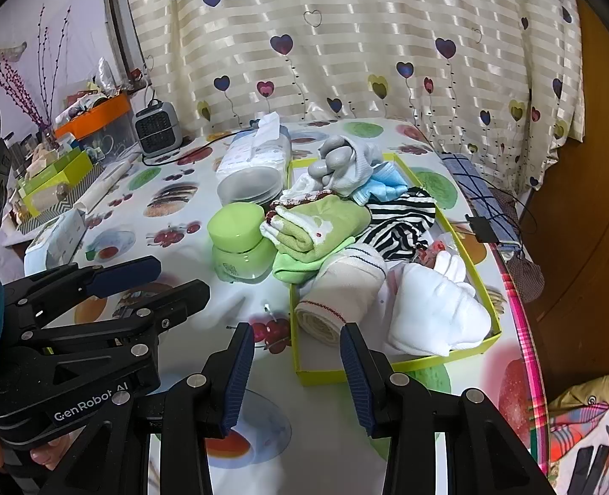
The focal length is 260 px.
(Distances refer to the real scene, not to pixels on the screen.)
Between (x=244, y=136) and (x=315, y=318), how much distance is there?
0.936 ft

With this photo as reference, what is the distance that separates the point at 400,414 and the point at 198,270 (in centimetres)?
24.6

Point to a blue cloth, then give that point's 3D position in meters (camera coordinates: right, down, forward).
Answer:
(383, 187), at (0.075, -0.058, 0.238)

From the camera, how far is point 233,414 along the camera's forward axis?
70 millimetres

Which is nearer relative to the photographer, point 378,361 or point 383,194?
point 378,361

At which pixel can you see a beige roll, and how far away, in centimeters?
(341, 291), 16.8 centimeters

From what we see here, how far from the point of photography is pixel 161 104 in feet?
1.638

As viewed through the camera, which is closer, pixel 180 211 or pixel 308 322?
pixel 308 322

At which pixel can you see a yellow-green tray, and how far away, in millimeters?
(407, 366), 146 millimeters

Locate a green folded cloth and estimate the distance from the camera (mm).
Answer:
(322, 230), 183 mm

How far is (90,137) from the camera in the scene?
0.590 m

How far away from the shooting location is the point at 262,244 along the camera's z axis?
22.1 cm

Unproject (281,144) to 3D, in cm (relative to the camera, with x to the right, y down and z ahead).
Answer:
(-2.8, -13.1, 31.2)

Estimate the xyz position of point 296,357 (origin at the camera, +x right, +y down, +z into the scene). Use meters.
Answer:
(-0.005, 0.069, 0.154)

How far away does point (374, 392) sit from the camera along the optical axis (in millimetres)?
72

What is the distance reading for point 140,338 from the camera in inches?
3.47

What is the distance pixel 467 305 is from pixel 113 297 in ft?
1.131

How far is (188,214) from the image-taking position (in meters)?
0.341

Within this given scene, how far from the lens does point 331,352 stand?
7.00 inches

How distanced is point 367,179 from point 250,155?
0.464 ft

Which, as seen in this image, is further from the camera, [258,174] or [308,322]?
[258,174]
